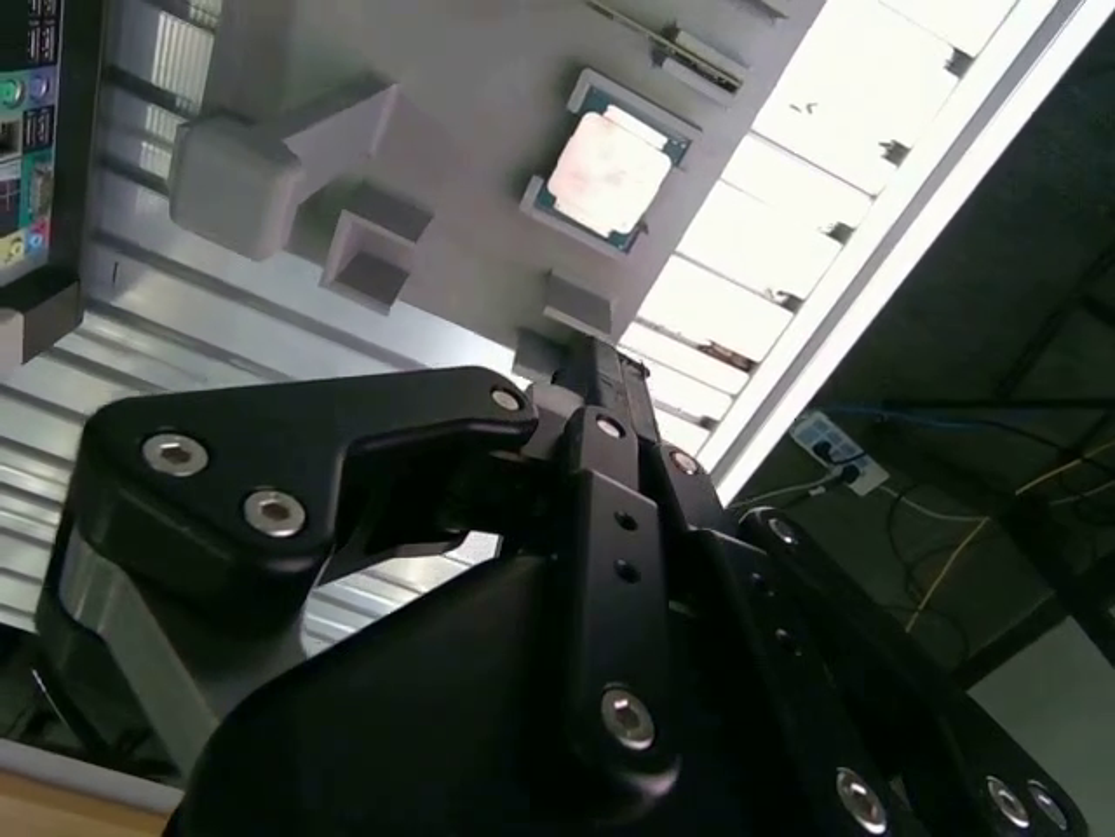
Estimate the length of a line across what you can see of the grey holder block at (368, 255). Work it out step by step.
True size: about 5.0 cm
Edge pixels: (351, 296), (395, 198)
Apparent size = sqrt((395 - 351)^2 + (296 - 198)^2) = 107 px
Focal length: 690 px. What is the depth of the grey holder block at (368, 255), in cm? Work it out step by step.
Distance from the camera = focal length * true size / apparent size = 690 * 5.0 / 107 = 32.2 cm
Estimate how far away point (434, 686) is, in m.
0.066
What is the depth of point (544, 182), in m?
0.300
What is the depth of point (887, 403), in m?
1.280
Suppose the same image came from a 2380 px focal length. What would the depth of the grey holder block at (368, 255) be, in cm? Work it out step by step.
Distance from the camera = focal length * true size / apparent size = 2380 * 5.0 / 107 = 111.2 cm
